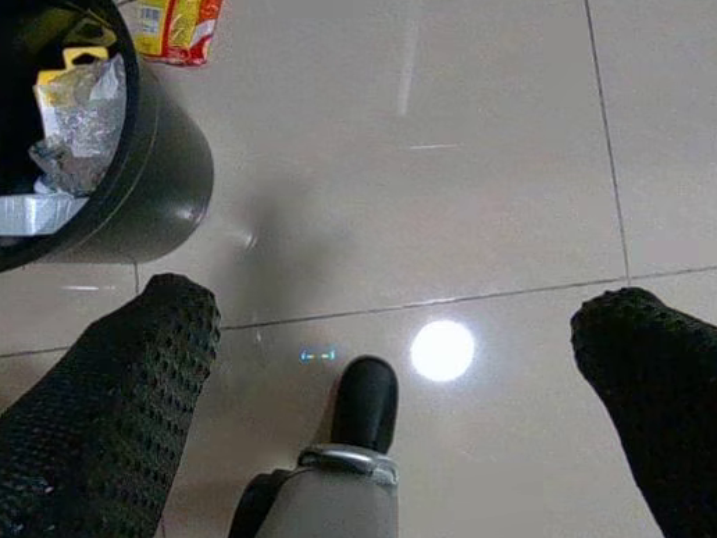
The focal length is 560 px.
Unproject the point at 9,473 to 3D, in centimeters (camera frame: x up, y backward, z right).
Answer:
(-2.0, -5.7, -3.5)

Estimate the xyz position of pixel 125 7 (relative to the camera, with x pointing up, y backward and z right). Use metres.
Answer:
(0.300, -0.641, -0.267)

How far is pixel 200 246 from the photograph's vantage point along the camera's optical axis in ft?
2.149

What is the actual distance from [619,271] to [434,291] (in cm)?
21.2

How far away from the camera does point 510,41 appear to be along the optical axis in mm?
651

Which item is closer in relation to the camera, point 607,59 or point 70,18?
point 70,18

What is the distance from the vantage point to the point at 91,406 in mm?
65

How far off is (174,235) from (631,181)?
517 mm

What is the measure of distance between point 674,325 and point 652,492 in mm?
24

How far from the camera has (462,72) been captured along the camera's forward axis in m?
0.652

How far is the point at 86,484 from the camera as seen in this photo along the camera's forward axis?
6.2 cm

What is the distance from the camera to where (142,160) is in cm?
44.8

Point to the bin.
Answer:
[164, 178]

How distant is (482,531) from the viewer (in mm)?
631

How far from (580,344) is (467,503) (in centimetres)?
58.9

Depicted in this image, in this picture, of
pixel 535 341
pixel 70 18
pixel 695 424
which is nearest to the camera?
pixel 695 424

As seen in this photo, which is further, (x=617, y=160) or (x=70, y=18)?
(x=617, y=160)

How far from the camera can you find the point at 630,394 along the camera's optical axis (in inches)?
3.40
